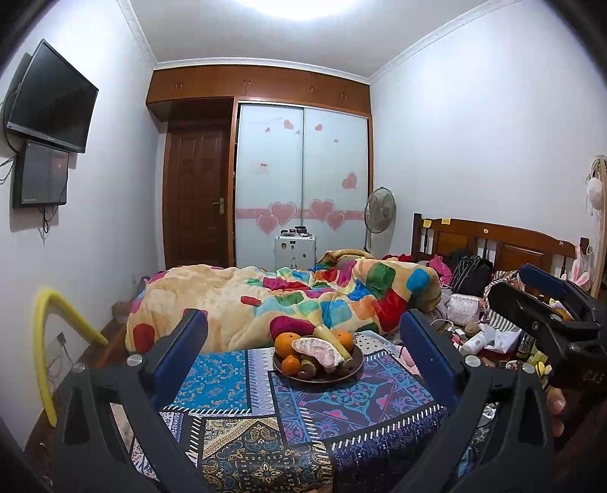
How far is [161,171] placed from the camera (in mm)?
2427

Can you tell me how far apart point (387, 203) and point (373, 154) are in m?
0.787

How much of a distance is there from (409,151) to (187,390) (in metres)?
2.243

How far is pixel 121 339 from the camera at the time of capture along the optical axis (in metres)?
0.587

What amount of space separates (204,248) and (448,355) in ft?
9.641

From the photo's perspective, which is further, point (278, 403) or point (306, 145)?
point (306, 145)

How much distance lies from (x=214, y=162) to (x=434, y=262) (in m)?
2.584

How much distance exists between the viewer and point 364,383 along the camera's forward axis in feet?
1.282

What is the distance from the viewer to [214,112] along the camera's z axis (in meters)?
2.294

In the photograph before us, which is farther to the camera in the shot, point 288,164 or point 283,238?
point 288,164

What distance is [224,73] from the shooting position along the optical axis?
188.5 centimetres

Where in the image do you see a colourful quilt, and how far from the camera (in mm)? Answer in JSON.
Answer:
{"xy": [304, 300], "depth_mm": 922}

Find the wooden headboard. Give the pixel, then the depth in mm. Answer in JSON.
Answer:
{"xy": [493, 243], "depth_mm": 1113}

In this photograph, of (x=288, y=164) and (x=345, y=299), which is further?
(x=288, y=164)

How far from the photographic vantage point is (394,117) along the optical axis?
1.986m

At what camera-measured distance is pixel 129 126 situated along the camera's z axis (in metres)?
1.494

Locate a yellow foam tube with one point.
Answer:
(38,341)

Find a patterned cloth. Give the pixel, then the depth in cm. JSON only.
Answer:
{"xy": [342, 410], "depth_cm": 31.9}

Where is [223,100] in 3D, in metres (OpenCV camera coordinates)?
(-0.844, -1.510, 2.001)

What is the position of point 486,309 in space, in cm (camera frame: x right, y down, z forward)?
(88.0, 31.4, 83.6)

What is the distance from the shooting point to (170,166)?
8.076ft
